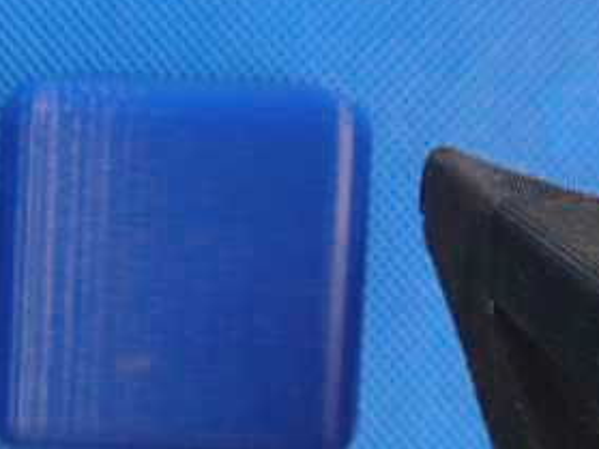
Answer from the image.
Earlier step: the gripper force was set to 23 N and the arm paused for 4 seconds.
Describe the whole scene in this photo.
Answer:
A dark blue block with rounded corners sits on the left against a lighter blue surface with a fine diagonal texture. A black, tapered gripper finger reaches in from the right side.
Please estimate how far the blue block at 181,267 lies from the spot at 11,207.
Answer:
roughly 2.0cm
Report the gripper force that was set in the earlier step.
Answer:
The gripper force was set to 23 N.
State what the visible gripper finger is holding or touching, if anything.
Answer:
Nothing visible
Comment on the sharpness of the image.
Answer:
Slightly blurry and low resolution
